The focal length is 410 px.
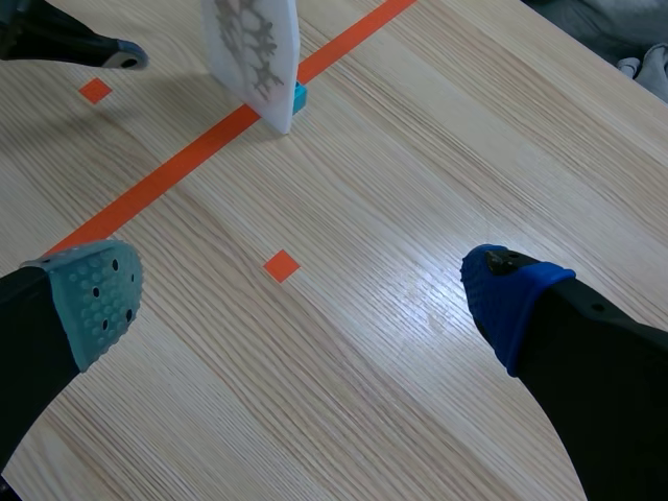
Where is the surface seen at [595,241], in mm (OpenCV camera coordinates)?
(218, -6, 347)

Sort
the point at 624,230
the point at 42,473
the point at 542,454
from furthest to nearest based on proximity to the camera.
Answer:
the point at 624,230
the point at 542,454
the point at 42,473

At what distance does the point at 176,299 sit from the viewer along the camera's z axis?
0.289 m

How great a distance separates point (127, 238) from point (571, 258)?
1.156 ft

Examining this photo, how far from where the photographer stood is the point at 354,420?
276 mm

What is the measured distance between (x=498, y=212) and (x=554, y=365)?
281 mm

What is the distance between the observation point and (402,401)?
28.4 cm

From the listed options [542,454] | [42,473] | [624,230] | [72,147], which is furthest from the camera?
[624,230]

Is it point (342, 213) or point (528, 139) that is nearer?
point (342, 213)

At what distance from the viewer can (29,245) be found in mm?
289

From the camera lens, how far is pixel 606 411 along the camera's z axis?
0.233 feet

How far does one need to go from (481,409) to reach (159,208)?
11.04 inches

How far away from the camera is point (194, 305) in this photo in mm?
289

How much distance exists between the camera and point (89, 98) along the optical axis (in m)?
0.335

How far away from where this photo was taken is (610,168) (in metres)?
0.374

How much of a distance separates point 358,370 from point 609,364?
23.0cm

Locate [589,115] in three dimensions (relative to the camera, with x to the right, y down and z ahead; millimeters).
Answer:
(242, -129, 393)

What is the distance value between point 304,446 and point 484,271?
21.2cm

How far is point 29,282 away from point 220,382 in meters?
0.216

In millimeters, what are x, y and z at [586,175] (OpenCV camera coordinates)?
(224, -66, 369)

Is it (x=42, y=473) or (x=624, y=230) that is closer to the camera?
(x=42, y=473)

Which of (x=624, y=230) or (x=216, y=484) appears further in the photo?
(x=624, y=230)

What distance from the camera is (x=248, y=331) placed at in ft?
0.943
